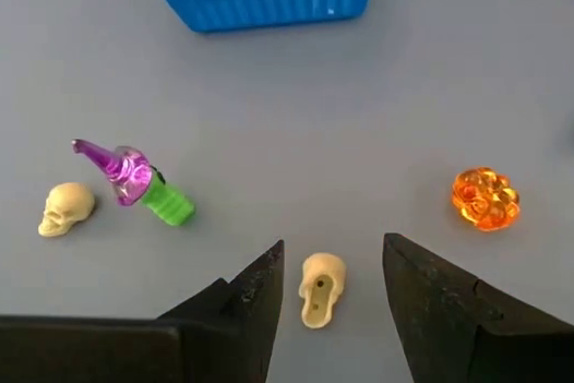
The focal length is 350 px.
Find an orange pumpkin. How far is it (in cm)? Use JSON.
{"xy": [486, 198], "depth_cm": 12.3}
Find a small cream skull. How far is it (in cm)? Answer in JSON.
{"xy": [322, 287], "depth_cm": 12.4}
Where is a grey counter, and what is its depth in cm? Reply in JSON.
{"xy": [378, 121], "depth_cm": 15.1}
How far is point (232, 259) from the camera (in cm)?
13.4
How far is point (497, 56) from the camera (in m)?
0.16
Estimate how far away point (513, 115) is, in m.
0.14
